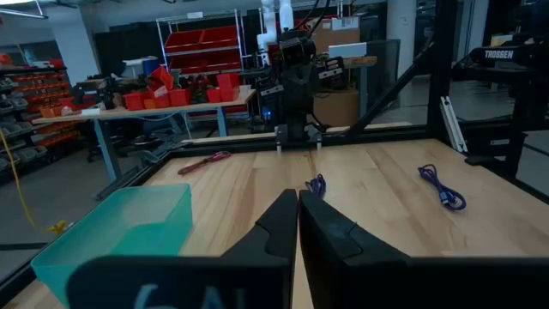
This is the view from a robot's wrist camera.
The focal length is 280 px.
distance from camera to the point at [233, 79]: 2277 millimetres
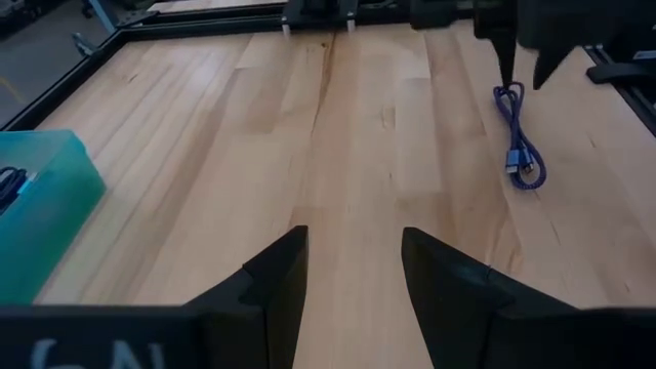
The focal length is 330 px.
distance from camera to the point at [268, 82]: 458 millimetres
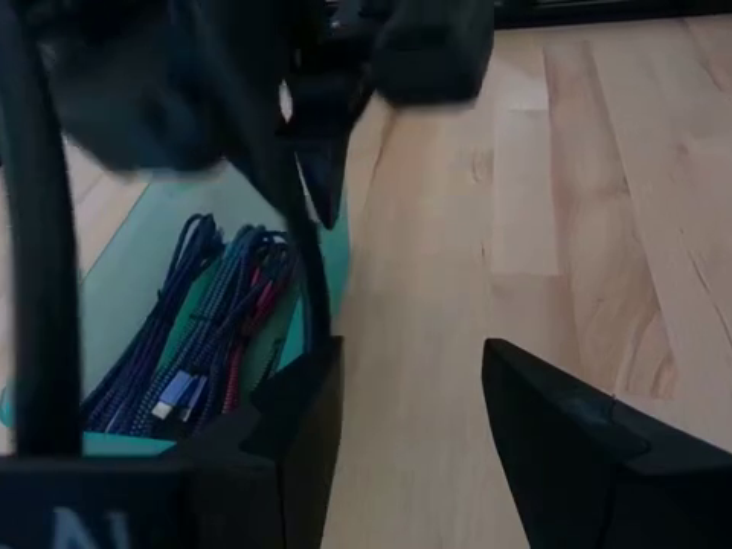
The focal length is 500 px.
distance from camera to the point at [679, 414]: 231 millimetres
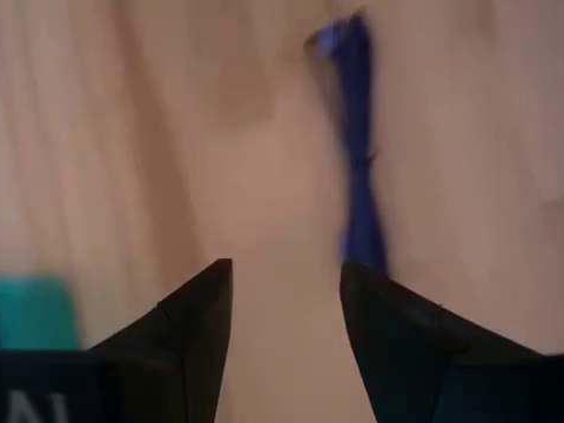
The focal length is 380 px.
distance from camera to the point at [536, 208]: 219 millimetres
